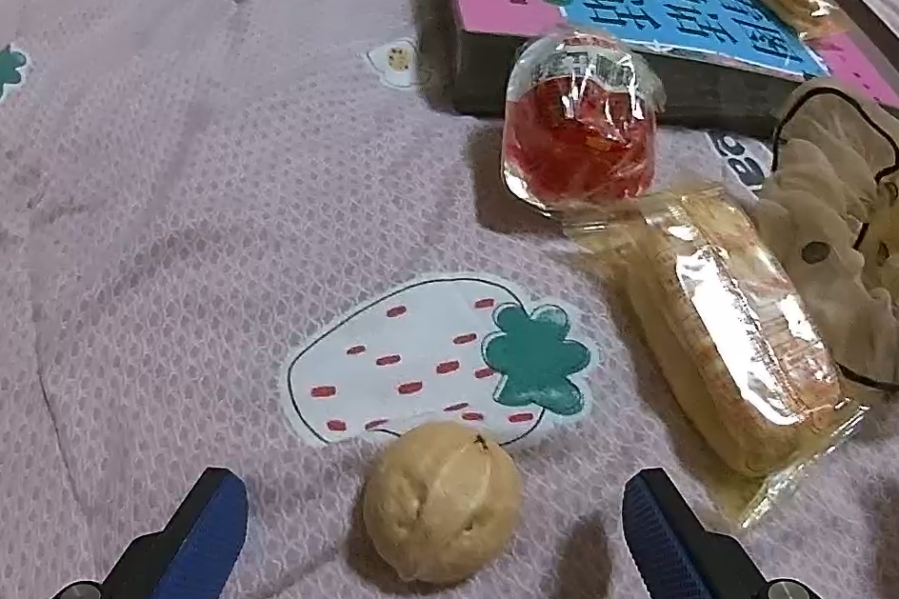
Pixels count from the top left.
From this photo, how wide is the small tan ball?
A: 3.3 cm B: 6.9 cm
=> A
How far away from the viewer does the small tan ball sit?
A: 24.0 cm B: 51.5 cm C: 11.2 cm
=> C
